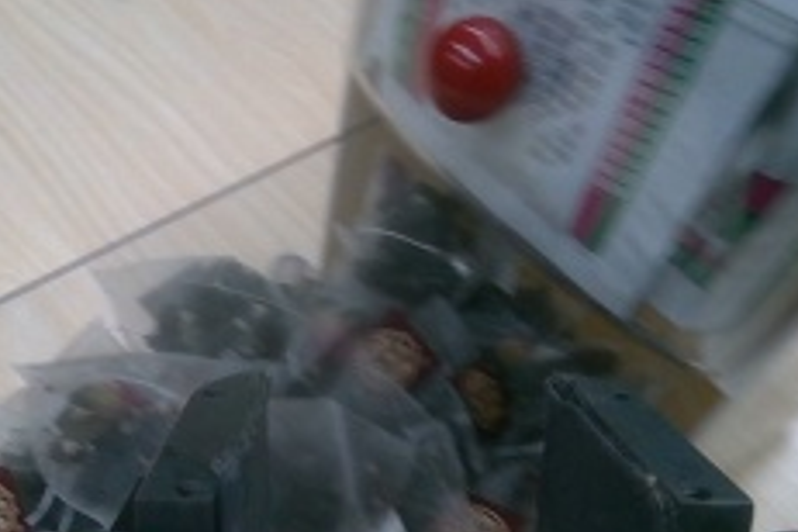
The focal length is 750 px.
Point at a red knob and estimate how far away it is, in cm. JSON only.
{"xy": [478, 46], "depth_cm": 12.4}
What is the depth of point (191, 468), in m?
0.08
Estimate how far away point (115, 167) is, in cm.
31.3
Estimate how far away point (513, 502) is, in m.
0.18
